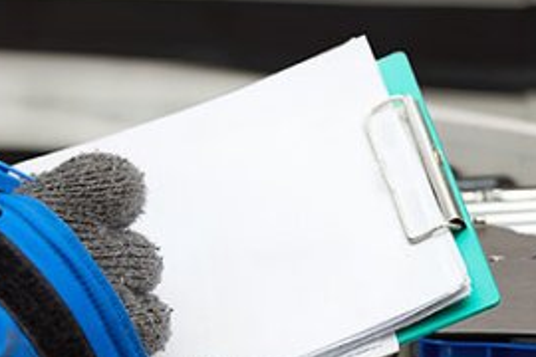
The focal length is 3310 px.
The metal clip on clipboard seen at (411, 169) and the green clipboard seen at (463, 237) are 0.07 metres apart.
